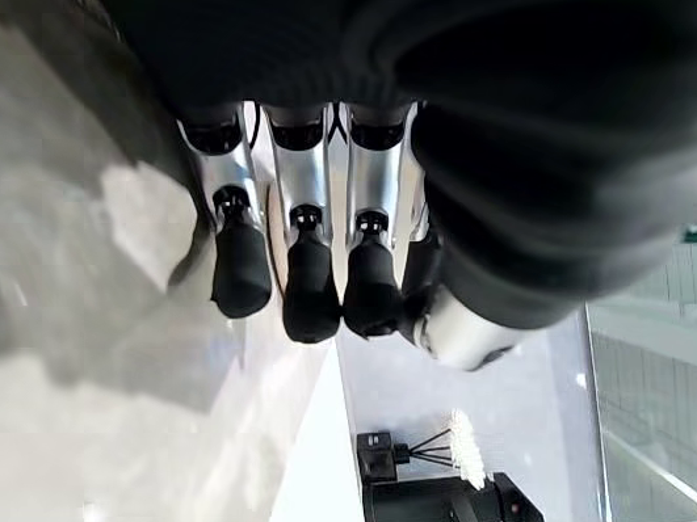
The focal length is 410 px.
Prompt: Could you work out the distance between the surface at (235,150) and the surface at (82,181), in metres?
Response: about 0.044 metres

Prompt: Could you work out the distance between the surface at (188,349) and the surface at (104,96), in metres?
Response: about 0.068 metres

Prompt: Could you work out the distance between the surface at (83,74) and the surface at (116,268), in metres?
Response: about 0.040 metres

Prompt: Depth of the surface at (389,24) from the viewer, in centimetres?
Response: about 5.5 centimetres

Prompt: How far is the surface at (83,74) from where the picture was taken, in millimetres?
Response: about 83 millimetres

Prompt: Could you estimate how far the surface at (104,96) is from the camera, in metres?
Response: about 0.089 metres

